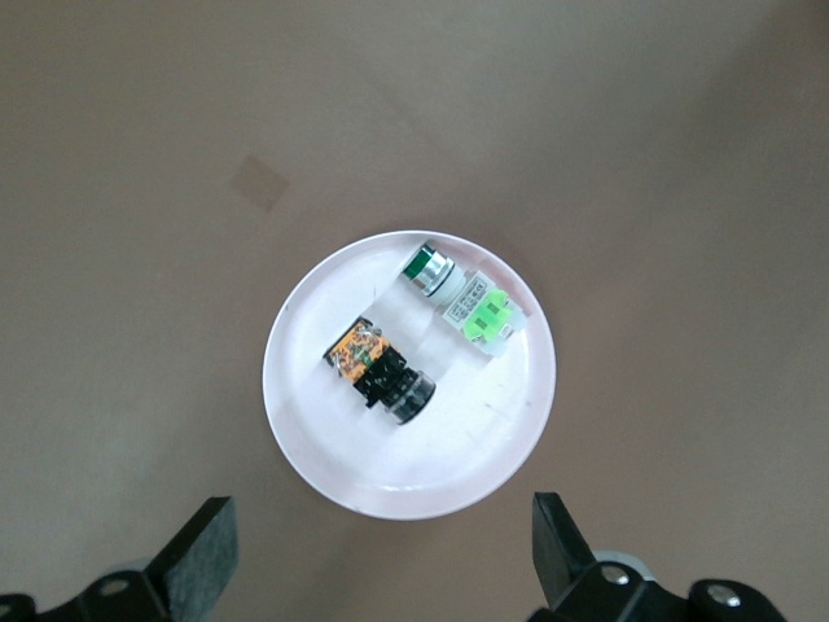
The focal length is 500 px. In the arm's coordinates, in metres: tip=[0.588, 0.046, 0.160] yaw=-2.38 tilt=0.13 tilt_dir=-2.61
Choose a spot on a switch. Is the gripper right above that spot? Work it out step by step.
Switch: at (374, 369)
Spot straight below the gripper: (372, 394)
Offset right in the image ≈ 0.002 m
Offset up in the image ≈ 0.016 m
Image right, in the arm's axes = (cos(yaw), sin(yaw)) = (cos(-2.38), sin(-2.38)) = (-0.724, -0.690)
Image up, in the arm's axes = (-sin(yaw), cos(yaw)) = (0.690, -0.724)
Move = offset right * image right + offset up * image up = 0.002 * (-0.724, -0.690) + 0.016 * (0.690, -0.724) = (0.010, -0.013) m
Target = tip + move = (0.588, 0.046) + (0.010, -0.013) = (0.598, 0.033) m
Distance to move = sqrt(0.010^2 + (-0.013)^2) = 0.016 m
Lined up (within 0.02 m)? 0.016 < 0.02, so yes
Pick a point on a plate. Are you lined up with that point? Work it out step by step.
Plate: at (311, 449)
Spot straight below the gripper: (372, 394)
Offset right in the image ≈ -0.039 m
Offset up in the image ≈ -0.040 m
Image right, in the arm's axes = (cos(yaw), sin(yaw)) = (cos(-2.38), sin(-2.38)) = (-0.724, -0.690)
Image up, in the arm's axes = (-sin(yaw), cos(yaw)) = (0.690, -0.724)
Move = offset right * image right + offset up * image up = -0.039 * (-0.724, -0.690) + (-0.040) * (0.690, -0.724) = (0.001, 0.056) m
Target = tip + move = (0.588, 0.046) + (0.001, 0.056) = (0.589, 0.102) m
Distance to move = sqrt(0.001^2 + 0.056^2) = 0.056 m
Lined up (within 0.02 m)? 0.056 >= 0.02, so no
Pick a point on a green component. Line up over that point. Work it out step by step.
Green component: at (463, 296)
Spot straight below the gripper: (372, 394)
Offset right in the image ≈ 0.056 m
Offset up in the image ≈ 0.057 m
Image right, in the arm's axes = (cos(yaw), sin(yaw)) = (cos(-2.38), sin(-2.38)) = (-0.724, -0.690)
Image up, in the arm's axes = (-sin(yaw), cos(yaw)) = (0.690, -0.724)
Move = offset right * image right + offset up * image up = 0.056 * (-0.724, -0.690) + 0.057 * (0.690, -0.724) = (-0.001, -0.080) m
Target = tip + move = (0.588, 0.046) + (-0.001, -0.080) = (0.587, -0.034) m
Distance to move = sqrt((-0.001)^2 + (-0.080)^2) = 0.080 m
Lined up before the move (within 0.02 m)? 0.080 >= 0.02, so no
